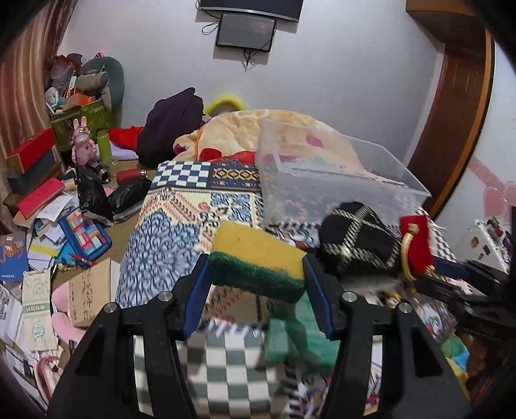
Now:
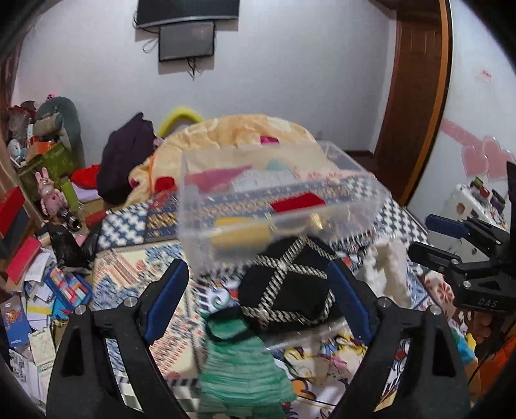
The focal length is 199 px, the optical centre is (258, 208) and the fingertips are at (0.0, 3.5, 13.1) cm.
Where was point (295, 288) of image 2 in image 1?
[369, 236]
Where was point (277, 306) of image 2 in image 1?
[357, 246]
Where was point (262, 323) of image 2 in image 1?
[344, 261]
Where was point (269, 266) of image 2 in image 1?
[346, 216]
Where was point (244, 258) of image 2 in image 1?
[309, 219]
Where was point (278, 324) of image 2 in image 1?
[357, 264]
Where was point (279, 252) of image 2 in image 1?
[352, 210]
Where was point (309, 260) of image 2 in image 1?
[374, 222]
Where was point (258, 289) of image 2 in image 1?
[340, 232]
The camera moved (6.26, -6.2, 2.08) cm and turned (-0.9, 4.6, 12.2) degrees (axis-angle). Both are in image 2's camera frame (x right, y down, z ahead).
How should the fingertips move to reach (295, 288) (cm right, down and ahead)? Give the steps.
Same point in image 1: (369, 236)
Lens distortion: large, but it mostly cancels out here
Without the rotation = (369, 236) rotated by (0.9, -4.6, -12.2) degrees = (352, 210)
Disparity in y = 210 - 288 = -78 px
Pixels from centre = 210 - 208 = 2 px
Depth = (focal length · move down - pixels from centre · move ahead) / disparity = (199 · (-6.2) - 2 · 2.08) / (-78) = (-1233.8 - 4.16) / (-78) = -1237.96 / (-78) = 15.9 cm
Right of the camera ≈ 3.2 cm
Down from the camera ≈ 6.8 cm
Offset = (right, down, depth) - fingertips = (3.2, 6.8, 15.9) - (0.0, 3.5, 13.1) = (3.2, 3.3, 2.8) cm
Is that point where the fingertips would close? no
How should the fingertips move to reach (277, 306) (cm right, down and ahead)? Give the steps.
Same point in image 1: (357, 246)
Lens distortion: too large to triangulate
Depth ≈ 13.8 cm
Right of the camera ≈ 1.4 cm
Down from the camera ≈ 7.5 cm
Offset = (right, down, depth) - fingertips = (1.4, 7.5, 13.8) - (0.0, 3.5, 13.1) = (1.4, 4.0, 0.7) cm
Is that point where the fingertips would close? no
